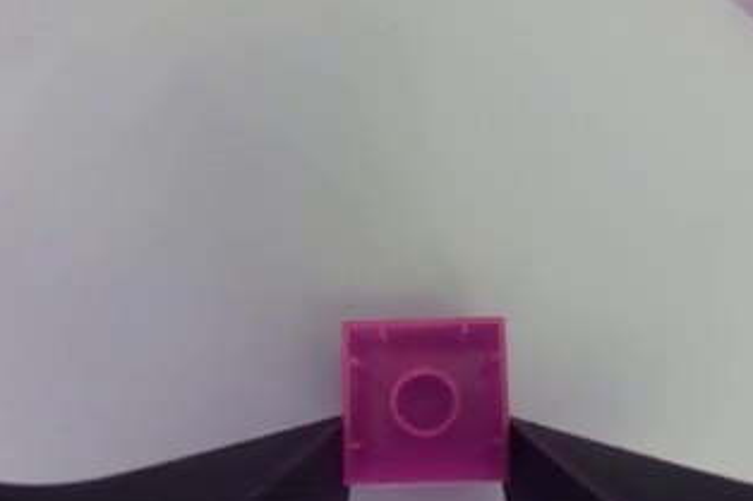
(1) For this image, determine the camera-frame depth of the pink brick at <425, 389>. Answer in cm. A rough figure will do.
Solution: ~10 centimeters
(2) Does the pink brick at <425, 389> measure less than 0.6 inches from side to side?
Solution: nope
